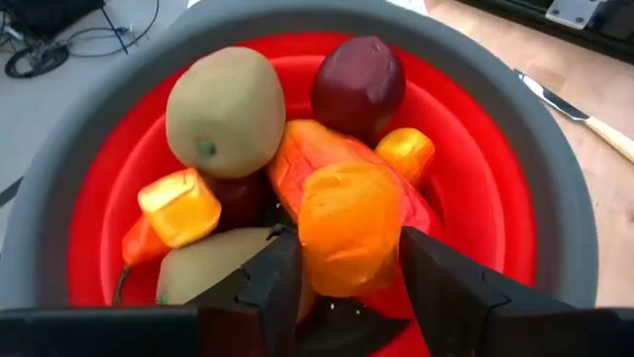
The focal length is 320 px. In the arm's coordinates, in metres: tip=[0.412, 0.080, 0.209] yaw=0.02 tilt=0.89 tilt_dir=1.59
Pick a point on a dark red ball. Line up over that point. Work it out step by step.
Dark red ball: pixel (358, 84)
Going straight down, the gripper lands at: (349, 237)
Gap right in the image: about 0.007 m
Gap up in the image: about 0.068 m
Image right, in the arm's axes = (cos(yaw), sin(yaw)) = (cos(0.02), sin(0.02)) = (1.000, 0.020)
Image up, in the arm's axes = (-sin(yaw), cos(yaw)) = (-0.020, 1.000)
Move = gap right * image right + gap up * image up = 0.007 * (1.000, 0.020) + 0.068 * (-0.020, 1.000) = (0.006, 0.068) m
New position = tip + move = (0.412, 0.080) + (0.006, 0.068) = (0.418, 0.148) m
Length of the move = sqrt(0.006^2 + 0.068^2) = 0.068 m
Lined up before the move (within 0.02 m)? 0.068 >= 0.02, so no
